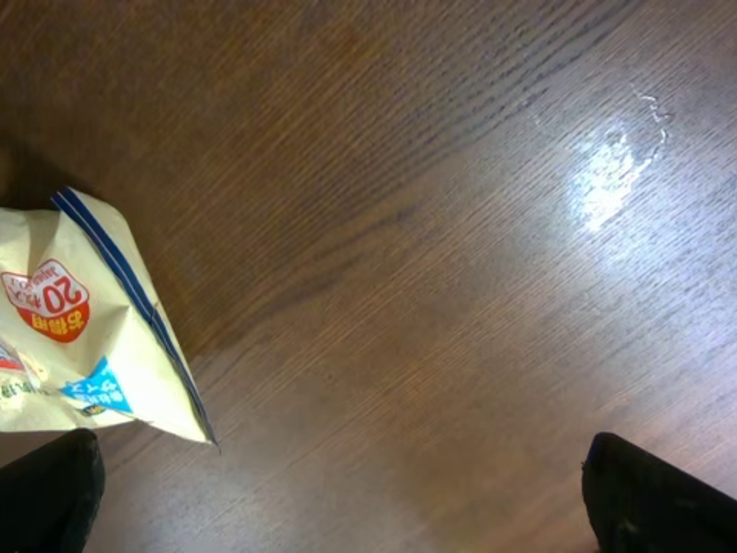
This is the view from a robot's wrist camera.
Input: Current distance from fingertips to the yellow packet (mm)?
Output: around 156 mm
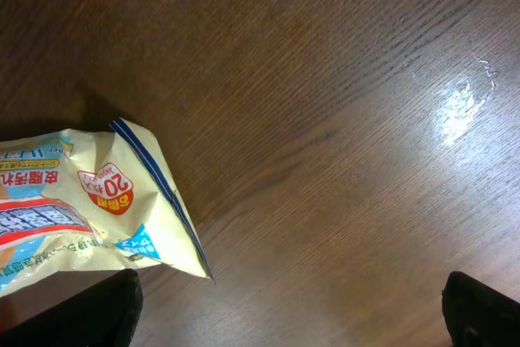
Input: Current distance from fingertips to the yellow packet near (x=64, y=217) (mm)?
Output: around 181 mm
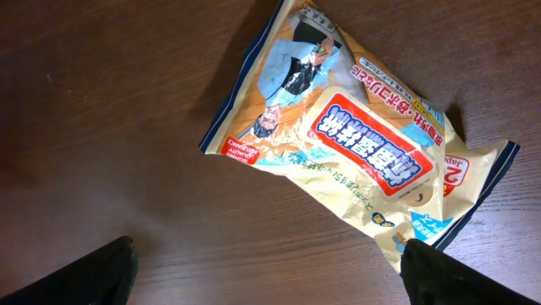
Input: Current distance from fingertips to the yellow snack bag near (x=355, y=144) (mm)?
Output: around 115 mm
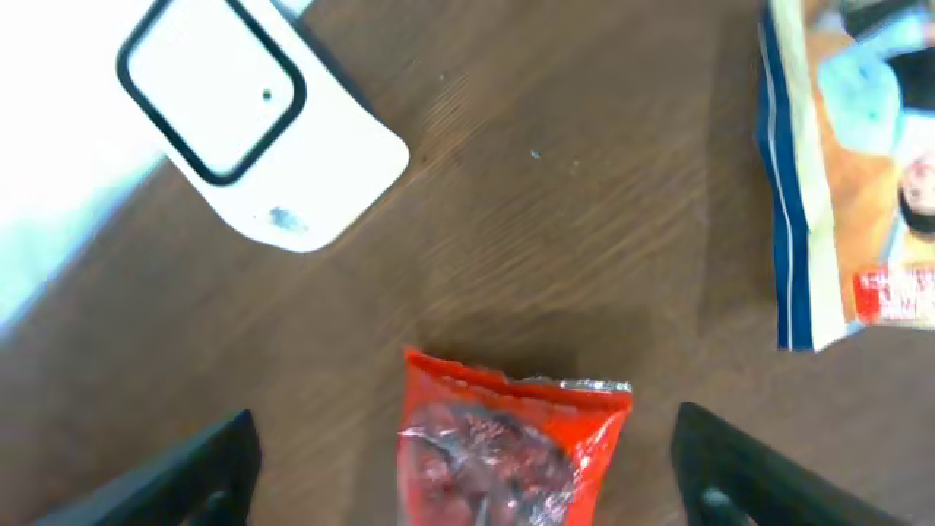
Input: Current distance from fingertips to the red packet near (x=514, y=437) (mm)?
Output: around 123 mm
